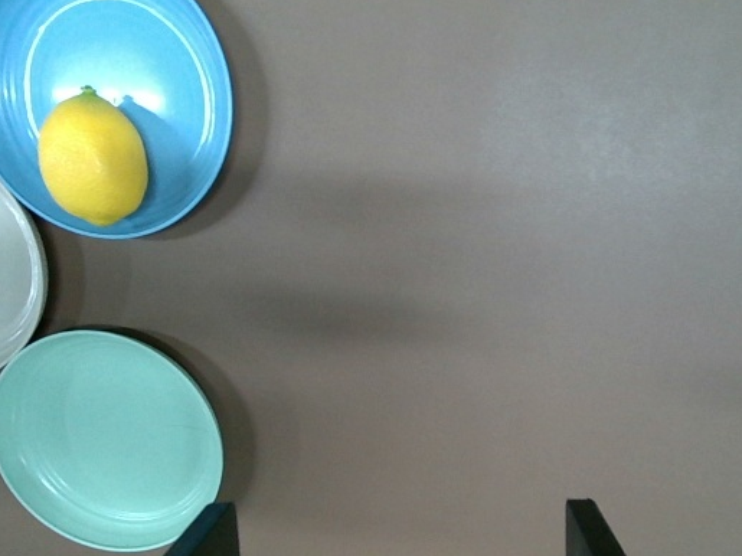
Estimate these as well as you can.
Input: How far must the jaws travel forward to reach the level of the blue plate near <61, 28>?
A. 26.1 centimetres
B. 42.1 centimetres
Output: A. 26.1 centimetres
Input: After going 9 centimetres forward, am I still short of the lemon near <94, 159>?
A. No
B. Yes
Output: B. Yes
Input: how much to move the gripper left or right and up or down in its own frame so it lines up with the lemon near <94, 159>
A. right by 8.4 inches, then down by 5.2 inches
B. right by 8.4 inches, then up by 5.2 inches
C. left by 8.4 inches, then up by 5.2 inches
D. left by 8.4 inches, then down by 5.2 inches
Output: C. left by 8.4 inches, then up by 5.2 inches
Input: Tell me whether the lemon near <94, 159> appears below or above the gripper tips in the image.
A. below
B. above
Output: B. above
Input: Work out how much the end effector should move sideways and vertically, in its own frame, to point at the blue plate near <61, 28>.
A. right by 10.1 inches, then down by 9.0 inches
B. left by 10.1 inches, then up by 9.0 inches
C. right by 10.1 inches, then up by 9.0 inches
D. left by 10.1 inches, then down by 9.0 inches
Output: B. left by 10.1 inches, then up by 9.0 inches
